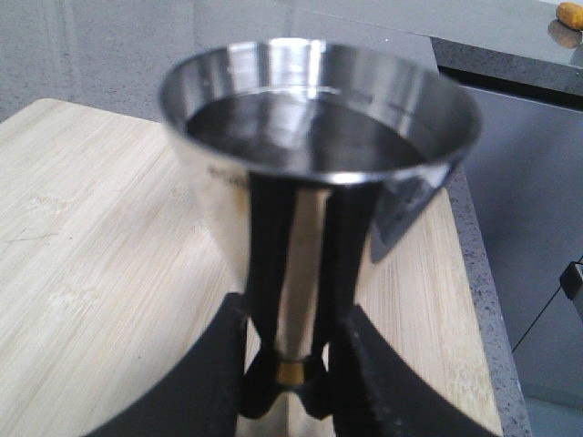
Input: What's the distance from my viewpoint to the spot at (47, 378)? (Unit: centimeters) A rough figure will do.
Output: The depth is 16 centimeters.
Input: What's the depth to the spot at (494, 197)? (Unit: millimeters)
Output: It's roughly 800 millimeters from the lens.
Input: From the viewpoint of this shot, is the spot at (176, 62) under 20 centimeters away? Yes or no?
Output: No.
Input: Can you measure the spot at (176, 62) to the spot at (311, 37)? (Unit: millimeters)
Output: Around 225 millimeters.
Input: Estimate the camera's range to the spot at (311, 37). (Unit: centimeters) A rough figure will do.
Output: It's roughly 59 centimeters from the lens.
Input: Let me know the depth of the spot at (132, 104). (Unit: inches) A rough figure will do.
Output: Somewhere near 14 inches.
